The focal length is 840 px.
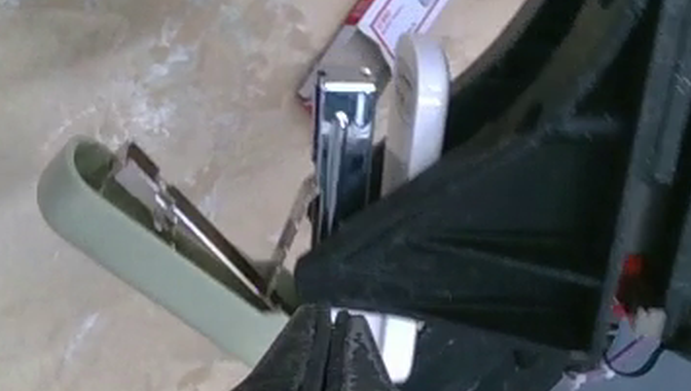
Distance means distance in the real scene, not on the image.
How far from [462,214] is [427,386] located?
32.4 cm

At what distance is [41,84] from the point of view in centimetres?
30.9

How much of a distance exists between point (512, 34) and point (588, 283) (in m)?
0.073

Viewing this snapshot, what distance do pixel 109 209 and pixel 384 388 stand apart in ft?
0.403

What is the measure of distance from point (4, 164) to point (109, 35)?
0.203 feet

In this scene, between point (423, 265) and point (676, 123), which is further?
point (423, 265)

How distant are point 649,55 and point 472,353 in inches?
15.24

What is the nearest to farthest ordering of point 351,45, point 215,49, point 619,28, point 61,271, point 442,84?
point 619,28 < point 442,84 < point 61,271 < point 215,49 < point 351,45

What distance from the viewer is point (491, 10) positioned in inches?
18.80

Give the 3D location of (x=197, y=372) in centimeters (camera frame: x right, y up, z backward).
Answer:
(-6.8, -8.2, -39.0)

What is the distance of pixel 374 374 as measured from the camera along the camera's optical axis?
0.109 m

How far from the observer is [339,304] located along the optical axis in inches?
8.88

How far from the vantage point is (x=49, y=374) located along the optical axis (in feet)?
1.110

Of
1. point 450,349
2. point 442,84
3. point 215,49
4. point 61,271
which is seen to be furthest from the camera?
point 450,349

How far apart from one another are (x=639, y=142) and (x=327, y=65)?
0.767 ft

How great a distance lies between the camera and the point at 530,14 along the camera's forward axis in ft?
0.740

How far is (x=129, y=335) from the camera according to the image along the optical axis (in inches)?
14.15

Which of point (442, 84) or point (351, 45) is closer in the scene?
point (442, 84)

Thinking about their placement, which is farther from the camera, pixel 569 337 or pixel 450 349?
pixel 450 349

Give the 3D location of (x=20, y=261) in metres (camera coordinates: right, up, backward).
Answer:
(-0.122, -0.025, -0.319)

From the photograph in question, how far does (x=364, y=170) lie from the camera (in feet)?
0.723

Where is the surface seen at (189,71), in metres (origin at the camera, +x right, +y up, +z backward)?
(-0.065, 0.052, -0.351)

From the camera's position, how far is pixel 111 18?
32.2 cm
